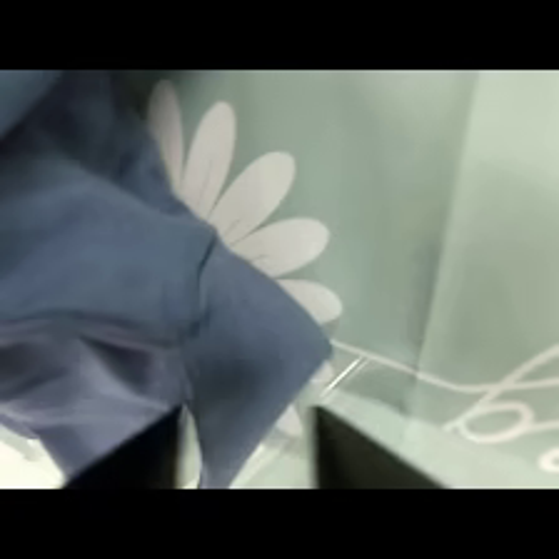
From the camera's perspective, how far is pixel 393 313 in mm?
143

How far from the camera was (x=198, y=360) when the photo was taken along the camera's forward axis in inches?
6.55

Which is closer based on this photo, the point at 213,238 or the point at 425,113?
the point at 425,113

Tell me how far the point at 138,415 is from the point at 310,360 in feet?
0.20

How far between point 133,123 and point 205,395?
0.08 m

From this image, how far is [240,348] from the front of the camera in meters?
0.16

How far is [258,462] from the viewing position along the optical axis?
0.20 meters

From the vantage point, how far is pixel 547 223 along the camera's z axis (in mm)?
115

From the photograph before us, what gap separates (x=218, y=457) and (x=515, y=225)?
10.6 centimetres

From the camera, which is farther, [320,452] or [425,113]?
[320,452]

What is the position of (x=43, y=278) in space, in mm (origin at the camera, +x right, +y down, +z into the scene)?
(-51, -9, 146)

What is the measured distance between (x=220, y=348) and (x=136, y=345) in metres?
0.02

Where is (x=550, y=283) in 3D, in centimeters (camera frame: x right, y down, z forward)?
(6.3, -0.6, 11.8)

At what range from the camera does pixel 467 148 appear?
0.390 ft

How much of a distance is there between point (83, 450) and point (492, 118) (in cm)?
16.0

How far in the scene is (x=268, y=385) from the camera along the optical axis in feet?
0.54

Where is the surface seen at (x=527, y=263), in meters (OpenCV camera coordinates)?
(0.059, -0.010, 0.120)

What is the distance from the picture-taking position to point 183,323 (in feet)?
0.53

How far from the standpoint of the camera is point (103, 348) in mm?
167
